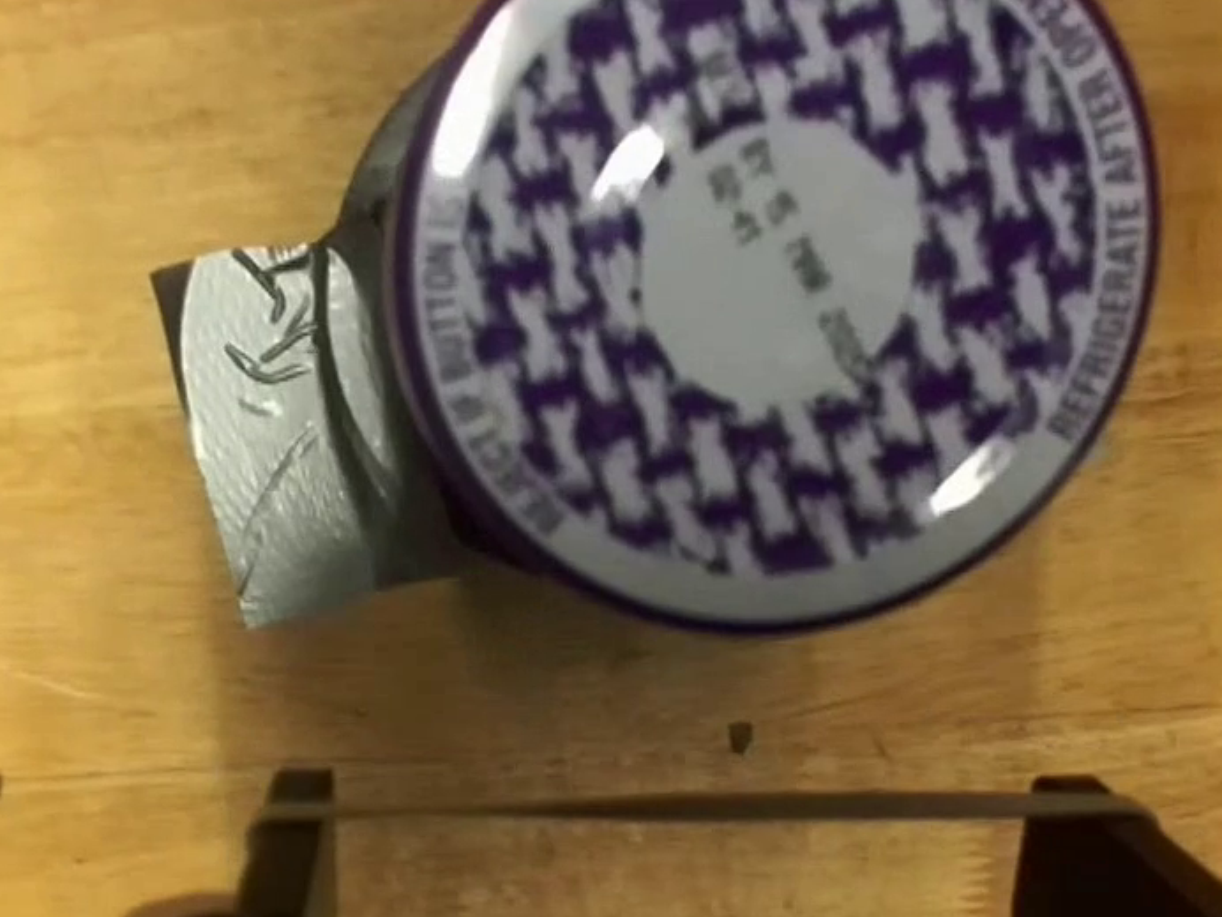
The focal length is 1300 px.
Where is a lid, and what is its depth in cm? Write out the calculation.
Pixel: (772, 223)
Edges: (392, 309), (1146, 309)
Apparent size = 1146 - 392 = 754 px
Real size ~ 6.2 cm
Distance = focal length * real size / apparent size = 1300 * 6.2 / 754 = 10.7 cm
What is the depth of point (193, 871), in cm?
26.7
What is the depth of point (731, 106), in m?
0.105
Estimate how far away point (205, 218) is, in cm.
23.7
